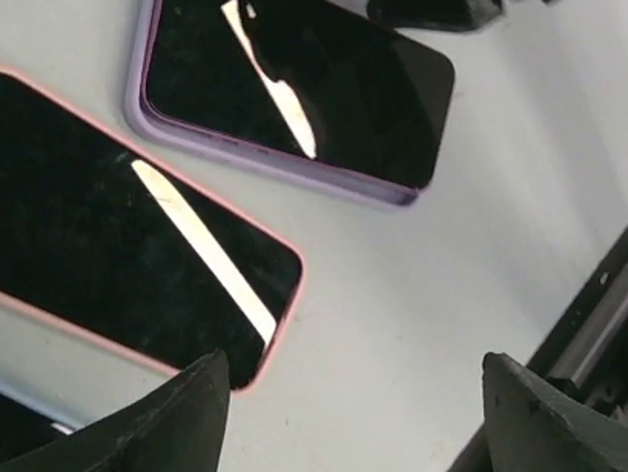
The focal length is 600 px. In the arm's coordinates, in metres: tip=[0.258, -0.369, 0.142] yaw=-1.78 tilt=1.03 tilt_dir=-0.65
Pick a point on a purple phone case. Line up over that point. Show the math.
Purple phone case: pixel (312, 176)
Where the gripper would land: (189, 342)
Offset right in the image: about 0.062 m
Offset up in the image: about 0.077 m
Image right, in the arm's axes = (cos(yaw), sin(yaw)) = (cos(-1.78), sin(-1.78)) = (-0.208, -0.978)
Image up, in the arm's axes = (-sin(yaw), cos(yaw)) = (0.978, -0.208)
Move = offset right * image right + offset up * image up = 0.062 * (-0.208, -0.978) + 0.077 * (0.978, -0.208) = (0.062, -0.077) m
Target = tip + move = (0.258, -0.369) + (0.062, -0.077) = (0.320, -0.446) m
Length of the move = sqrt(0.062^2 + (-0.077)^2) = 0.099 m
Lined up already (within 0.02 m)? 0.099 >= 0.02, so no
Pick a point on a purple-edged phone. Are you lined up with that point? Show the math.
Purple-edged phone: pixel (257, 69)
Where the gripper would land: (189, 342)
Offset right in the image: about 0.028 m
Offset up in the image: about 0.116 m
Image right, in the arm's axes = (cos(yaw), sin(yaw)) = (cos(-1.78), sin(-1.78)) = (-0.208, -0.978)
Image up, in the arm's axes = (-sin(yaw), cos(yaw)) = (0.978, -0.208)
Move = offset right * image right + offset up * image up = 0.028 * (-0.208, -0.978) + 0.116 * (0.978, -0.208) = (0.108, -0.052) m
Target = tip + move = (0.258, -0.369) + (0.108, -0.052) = (0.366, -0.421) m
Length of the move = sqrt(0.108^2 + (-0.052)^2) = 0.120 m
Lined up (within 0.02 m)? 0.120 >= 0.02, so no
